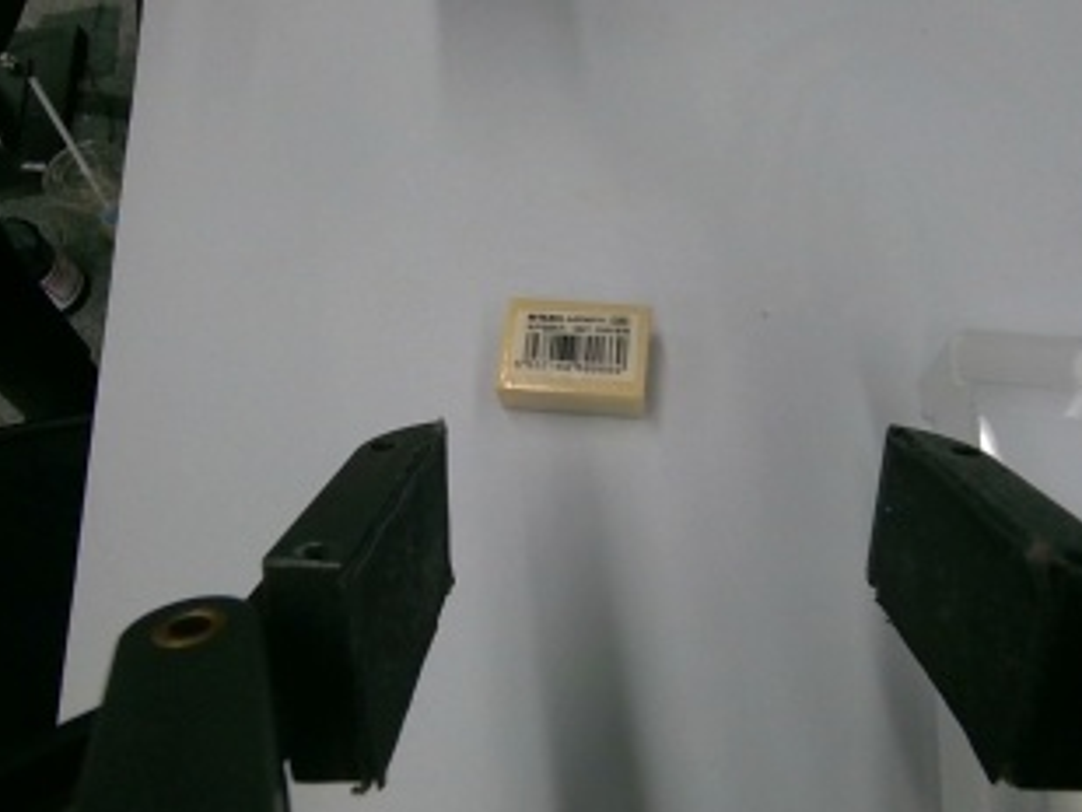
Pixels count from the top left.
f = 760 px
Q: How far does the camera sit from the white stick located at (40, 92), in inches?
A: Depth: 42.3 inches.
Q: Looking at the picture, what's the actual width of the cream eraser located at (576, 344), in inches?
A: I'd put it at 1.2 inches.
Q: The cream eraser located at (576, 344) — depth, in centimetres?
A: Maybe 16.5 centimetres.
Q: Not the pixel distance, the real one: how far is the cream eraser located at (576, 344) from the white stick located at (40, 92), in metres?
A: They're about 1.275 metres apart.
